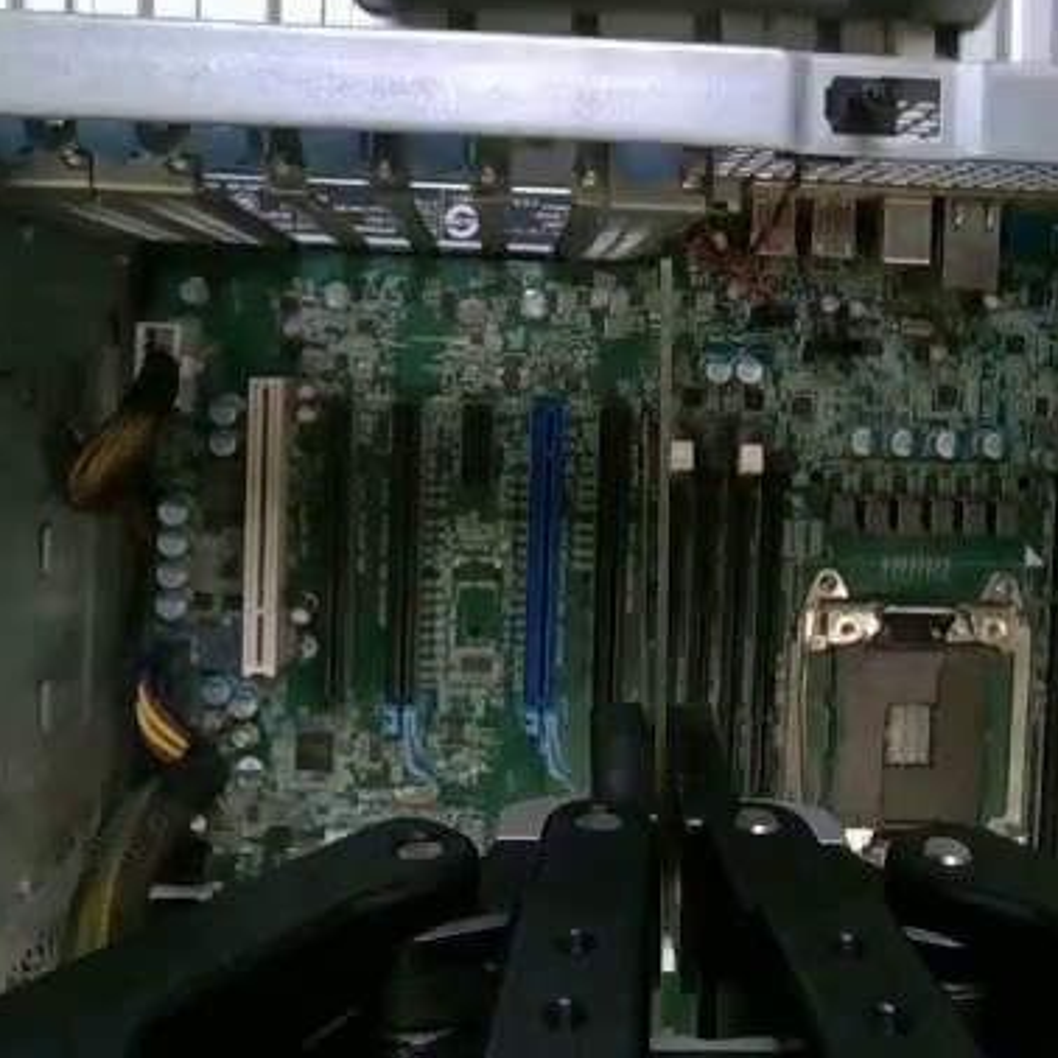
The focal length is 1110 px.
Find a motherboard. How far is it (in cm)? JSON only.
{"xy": [424, 457], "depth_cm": 33.2}
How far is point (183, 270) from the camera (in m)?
0.325
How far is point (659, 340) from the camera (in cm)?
33.6
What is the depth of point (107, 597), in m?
0.310
